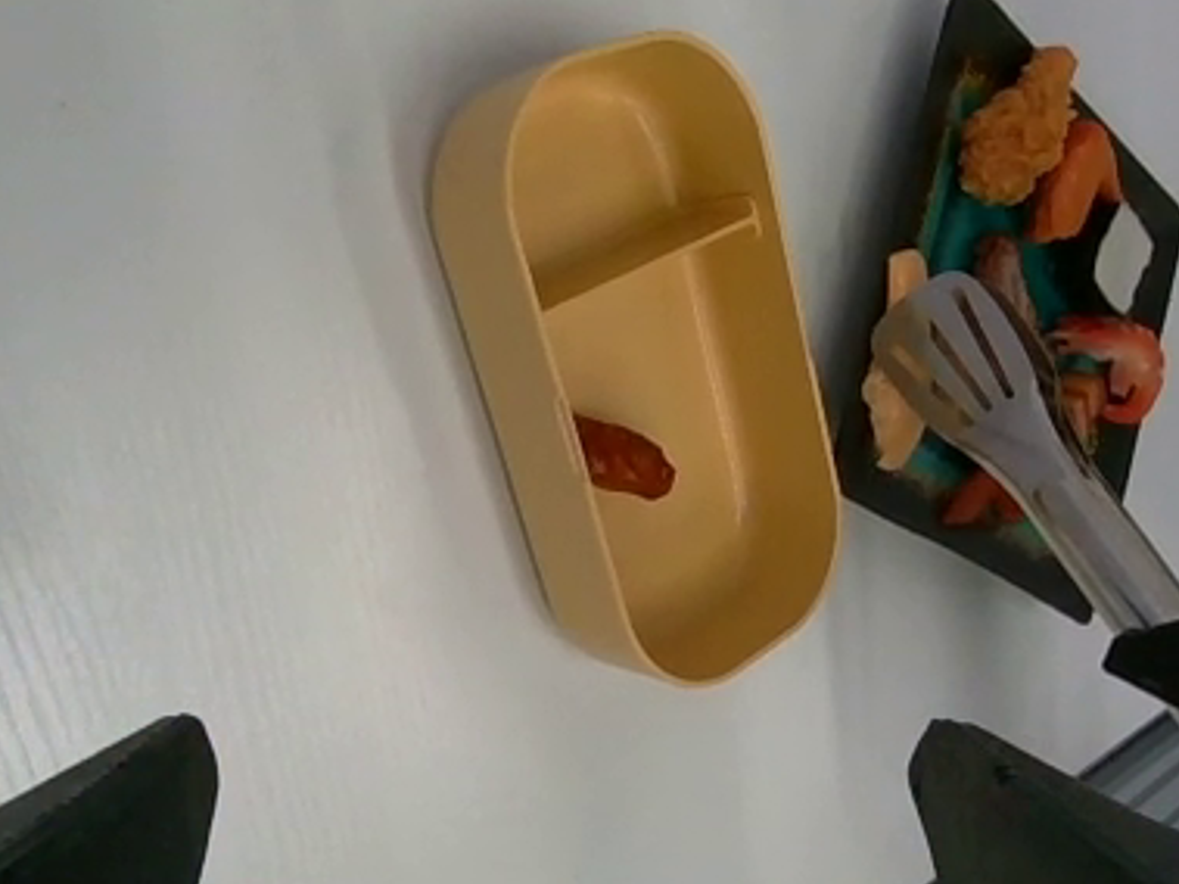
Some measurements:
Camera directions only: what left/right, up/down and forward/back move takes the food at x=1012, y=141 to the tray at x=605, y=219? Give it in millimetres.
left 157, then down 55, then back 81

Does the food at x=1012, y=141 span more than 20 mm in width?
yes

